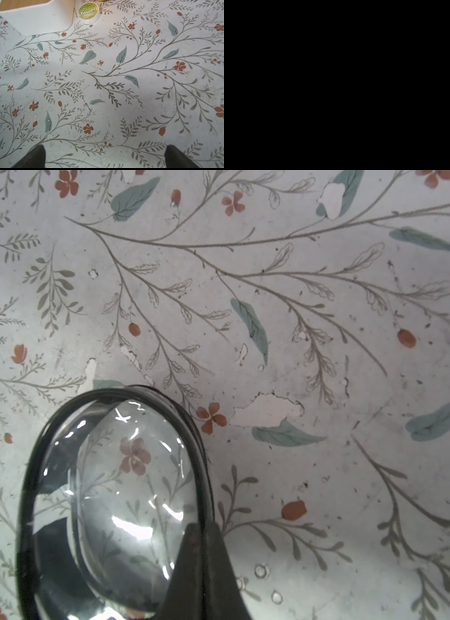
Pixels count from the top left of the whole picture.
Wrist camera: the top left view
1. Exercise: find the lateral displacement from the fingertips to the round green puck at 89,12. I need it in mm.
Left: 36 mm
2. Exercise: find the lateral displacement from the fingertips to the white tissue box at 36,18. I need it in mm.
Left: 131 mm
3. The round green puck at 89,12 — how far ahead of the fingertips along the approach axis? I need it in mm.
223 mm
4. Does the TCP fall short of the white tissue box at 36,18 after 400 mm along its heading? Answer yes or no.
No
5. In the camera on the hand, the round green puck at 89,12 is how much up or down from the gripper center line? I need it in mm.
Up: 92 mm
